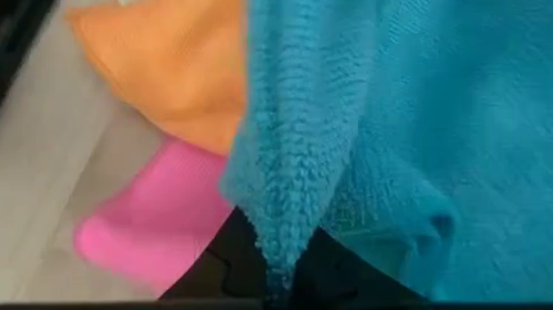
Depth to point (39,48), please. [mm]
207 mm

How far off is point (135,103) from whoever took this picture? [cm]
18.6 cm

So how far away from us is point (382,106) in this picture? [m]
0.153 m

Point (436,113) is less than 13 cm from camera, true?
no

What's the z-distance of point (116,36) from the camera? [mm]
195 mm

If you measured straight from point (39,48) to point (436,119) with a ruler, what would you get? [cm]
19.6 cm

